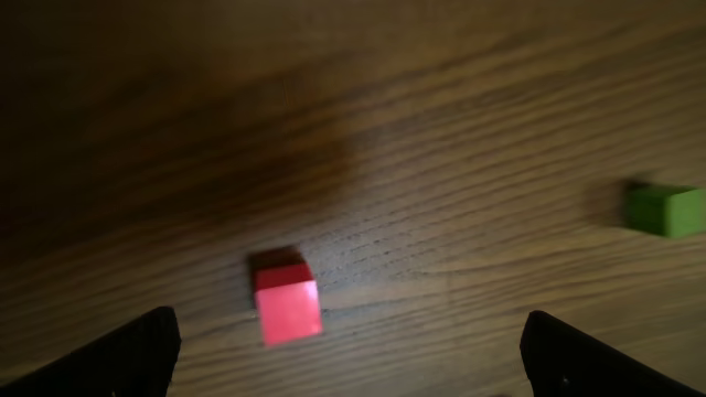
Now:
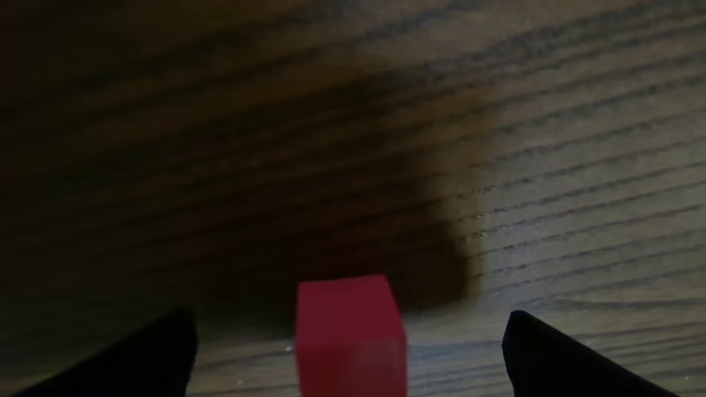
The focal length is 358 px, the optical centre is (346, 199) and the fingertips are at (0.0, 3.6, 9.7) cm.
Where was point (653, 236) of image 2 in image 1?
[457, 229]
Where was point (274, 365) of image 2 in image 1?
[245, 329]
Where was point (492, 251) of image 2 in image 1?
[367, 245]
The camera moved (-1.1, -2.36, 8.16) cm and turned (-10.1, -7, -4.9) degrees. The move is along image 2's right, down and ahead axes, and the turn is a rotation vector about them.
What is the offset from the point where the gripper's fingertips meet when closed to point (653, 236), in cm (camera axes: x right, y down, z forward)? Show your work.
Same point in image 1: (457, 229)
Lens distortion: small
Without the rotation = (457, 229) rotated by (10.1, 7, 4.9) degrees = (506, 177)
Parallax in x = 506 - 653 = -147 px
Pixels from centre = 506 - 346 = 160 px
Depth = (focal length * move right - pixels from centre * move ahead) / parallax = (358 * (-1.1) - 160 * 8.16) / (-147) = (-393.8 - 1305.6) / (-147) = -1699.4 / (-147) = 11.6 cm
Right of the camera ≈ 10.1 cm
Down from the camera ≈ 1.2 cm
From the fingertips = (right, down, depth) - fingertips = (10.1, 1.2, 11.6) - (0.0, 3.6, 9.7) = (10.1, -2.4, 1.9) cm
Between the fingers? no
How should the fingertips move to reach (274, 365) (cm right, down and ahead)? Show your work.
Same point in image 1: (245, 329)
Lens distortion: small
Without the rotation = (245, 329) rotated by (10.1, 7, 4.9) degrees = (287, 252)
Parallax in y = 252 - 365 = -113 px
Pixels from centre = 252 - 199 = 53 px
Depth = (focal length * move down - pixels from centre * move ahead) / parallax = (358 * (-2.36) - 53 * 8.16) / (-113) = (-844.88 - 432.48) / (-113) = -1277.36 / (-113) = 11.3 cm
Right of the camera = (x - centre x) * depth / focal length = (274 - 346) * 11.3 / 358 = -2.3 cm
Down from the camera = (y - centre y) * depth / focal length = (365 - 199) * 11.3 / 358 = 5.2 cm
From the fingertips = (right, down, depth) - fingertips = (-2.3, 5.2, 11.3) - (0.0, 3.6, 9.7) = (-2.3, 1.6, 1.6) cm
Between the fingers? no
